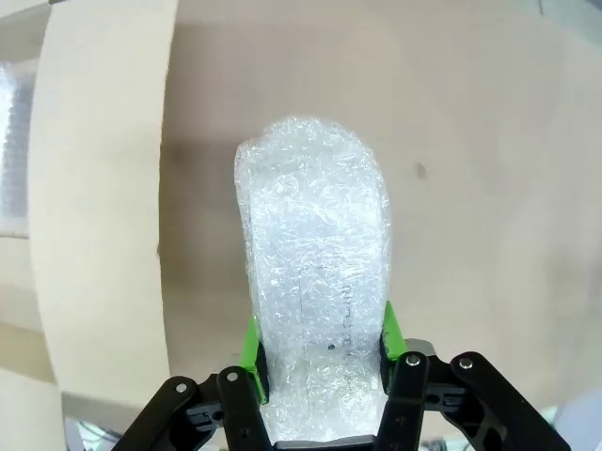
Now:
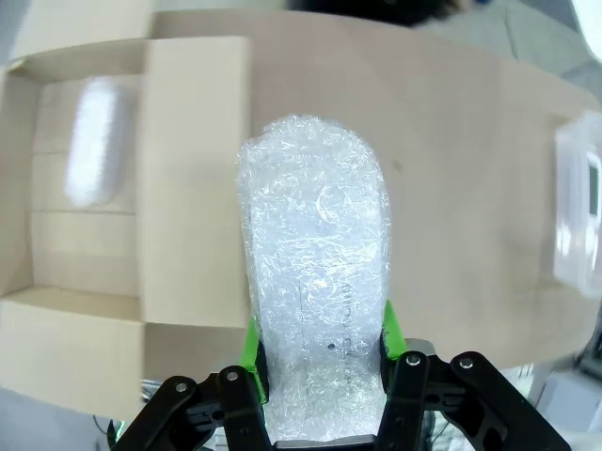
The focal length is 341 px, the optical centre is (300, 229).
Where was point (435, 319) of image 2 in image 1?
hidden
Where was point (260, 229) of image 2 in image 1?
moved
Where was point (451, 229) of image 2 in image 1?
[489, 258]
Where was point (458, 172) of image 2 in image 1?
[503, 177]
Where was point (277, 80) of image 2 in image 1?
[239, 42]
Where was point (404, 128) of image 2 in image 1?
[430, 111]
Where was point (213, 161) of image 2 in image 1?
[113, 178]
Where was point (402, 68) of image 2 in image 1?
[425, 24]
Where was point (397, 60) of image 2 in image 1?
[418, 13]
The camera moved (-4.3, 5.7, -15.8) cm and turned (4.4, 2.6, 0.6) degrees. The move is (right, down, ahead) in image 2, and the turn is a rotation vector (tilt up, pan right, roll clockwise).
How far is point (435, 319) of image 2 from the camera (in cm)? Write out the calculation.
Same point in image 1: hidden, so can't triangulate
Depth ≈ 52.0 cm
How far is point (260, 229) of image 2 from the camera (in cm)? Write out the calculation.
Same point in image 1: it moved, so can't triangulate
Depth ≈ 11.4 cm
